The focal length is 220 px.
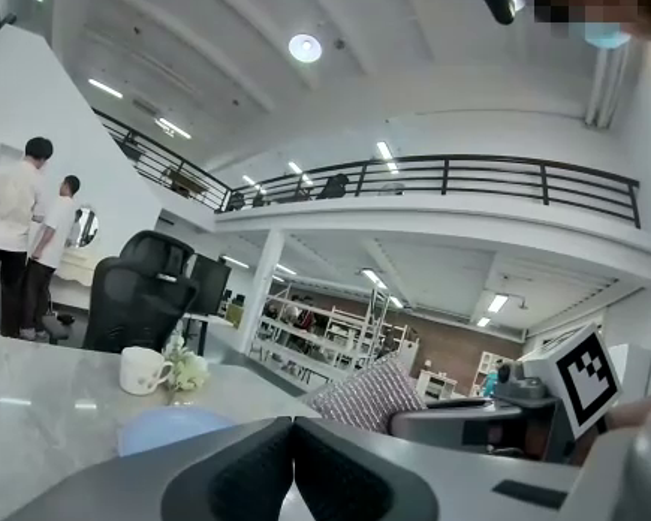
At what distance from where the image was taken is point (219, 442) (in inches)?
2.32

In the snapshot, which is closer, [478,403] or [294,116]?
[478,403]

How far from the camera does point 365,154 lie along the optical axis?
4243 millimetres

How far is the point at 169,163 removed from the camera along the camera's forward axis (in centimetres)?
434.9

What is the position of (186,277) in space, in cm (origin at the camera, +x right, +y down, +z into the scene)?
(-63.9, 6.0, 92.4)

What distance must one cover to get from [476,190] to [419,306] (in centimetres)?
394.8

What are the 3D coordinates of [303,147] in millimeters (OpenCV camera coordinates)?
(-419, -2395, 4665)

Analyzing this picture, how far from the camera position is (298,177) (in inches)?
178.75

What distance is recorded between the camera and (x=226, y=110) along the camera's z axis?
14.980 ft

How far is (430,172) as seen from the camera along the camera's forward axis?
10.498ft

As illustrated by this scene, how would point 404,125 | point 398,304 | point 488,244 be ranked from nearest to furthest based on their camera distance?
point 488,244 → point 404,125 → point 398,304

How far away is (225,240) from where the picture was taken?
5.411 metres

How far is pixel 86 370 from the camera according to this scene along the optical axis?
12.50 inches

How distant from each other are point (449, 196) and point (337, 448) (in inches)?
114.21

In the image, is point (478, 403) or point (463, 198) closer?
point (478, 403)

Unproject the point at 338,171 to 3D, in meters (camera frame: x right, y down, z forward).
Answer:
(0.265, -1.634, 4.164)

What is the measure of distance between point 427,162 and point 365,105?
154.5cm

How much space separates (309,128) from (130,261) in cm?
460.8

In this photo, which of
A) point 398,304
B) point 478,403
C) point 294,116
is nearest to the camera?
point 478,403

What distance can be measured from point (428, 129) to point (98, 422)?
15.223 ft

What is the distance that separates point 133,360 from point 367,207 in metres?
3.028

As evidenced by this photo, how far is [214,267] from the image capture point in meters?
1.788
